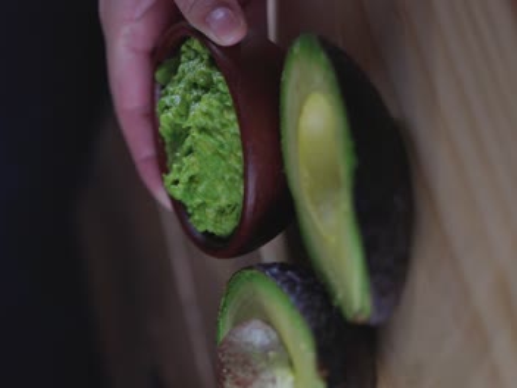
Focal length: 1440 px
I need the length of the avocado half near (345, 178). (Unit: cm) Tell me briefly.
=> It comes to about 10.6 cm.
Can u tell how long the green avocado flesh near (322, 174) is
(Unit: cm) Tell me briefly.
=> I make the green avocado flesh near (322, 174) about 10.6 cm.
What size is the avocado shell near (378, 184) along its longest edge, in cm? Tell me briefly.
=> Estimated 9.5 cm.
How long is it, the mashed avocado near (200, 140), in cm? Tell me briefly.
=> close to 8.1 cm
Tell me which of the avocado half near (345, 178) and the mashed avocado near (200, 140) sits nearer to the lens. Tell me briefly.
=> The avocado half is closest.
